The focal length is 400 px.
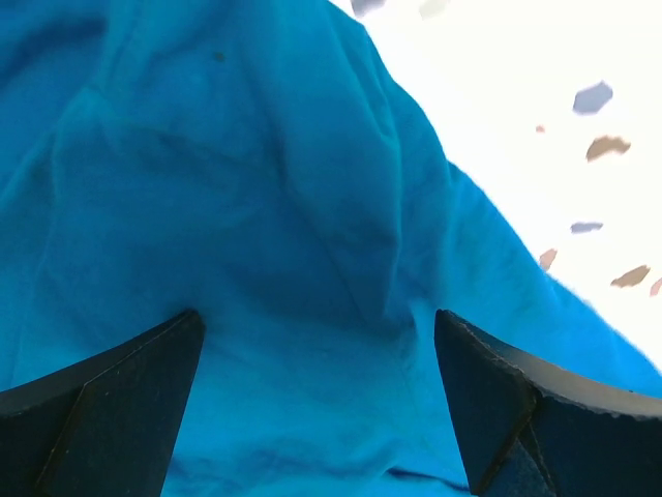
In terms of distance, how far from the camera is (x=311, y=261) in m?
0.141

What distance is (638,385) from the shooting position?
200 millimetres

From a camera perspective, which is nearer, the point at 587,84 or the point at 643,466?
the point at 643,466

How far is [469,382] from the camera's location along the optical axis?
110 millimetres

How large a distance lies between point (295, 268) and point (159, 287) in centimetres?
4.7

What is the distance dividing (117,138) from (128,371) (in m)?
0.067

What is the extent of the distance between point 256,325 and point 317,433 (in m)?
0.058

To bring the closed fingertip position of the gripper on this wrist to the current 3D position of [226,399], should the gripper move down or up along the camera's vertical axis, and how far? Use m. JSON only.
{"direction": "down", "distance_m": 0.033}

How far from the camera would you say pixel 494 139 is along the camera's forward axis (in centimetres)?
14.1

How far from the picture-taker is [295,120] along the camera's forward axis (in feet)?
0.391

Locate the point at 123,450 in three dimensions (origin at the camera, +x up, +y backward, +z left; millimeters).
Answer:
(-46, -93, 50)

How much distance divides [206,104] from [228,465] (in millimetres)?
144

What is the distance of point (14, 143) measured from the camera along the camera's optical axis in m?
0.114

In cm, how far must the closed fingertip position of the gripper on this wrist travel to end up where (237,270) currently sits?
3.3

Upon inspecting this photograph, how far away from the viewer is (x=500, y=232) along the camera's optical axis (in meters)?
0.155

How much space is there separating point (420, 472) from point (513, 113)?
0.168 metres

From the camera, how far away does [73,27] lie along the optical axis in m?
0.104

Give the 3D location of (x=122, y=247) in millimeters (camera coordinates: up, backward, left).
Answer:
(1, -131, 70)

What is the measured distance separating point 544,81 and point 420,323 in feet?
0.313

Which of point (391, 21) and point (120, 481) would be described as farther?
point (391, 21)

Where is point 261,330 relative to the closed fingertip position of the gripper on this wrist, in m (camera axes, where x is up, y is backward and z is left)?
(-0.005, -0.001, 0.020)

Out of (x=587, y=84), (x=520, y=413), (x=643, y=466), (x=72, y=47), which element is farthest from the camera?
(x=587, y=84)

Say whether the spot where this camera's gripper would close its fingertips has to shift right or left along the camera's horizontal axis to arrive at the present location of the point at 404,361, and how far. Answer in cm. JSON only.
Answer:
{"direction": "right", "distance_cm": 3.5}

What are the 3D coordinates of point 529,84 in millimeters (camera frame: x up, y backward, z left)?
(56, -134, -64)

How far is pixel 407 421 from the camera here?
0.173 meters

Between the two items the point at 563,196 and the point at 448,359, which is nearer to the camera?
the point at 448,359

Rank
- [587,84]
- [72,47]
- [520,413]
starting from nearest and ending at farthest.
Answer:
1. [520,413]
2. [72,47]
3. [587,84]
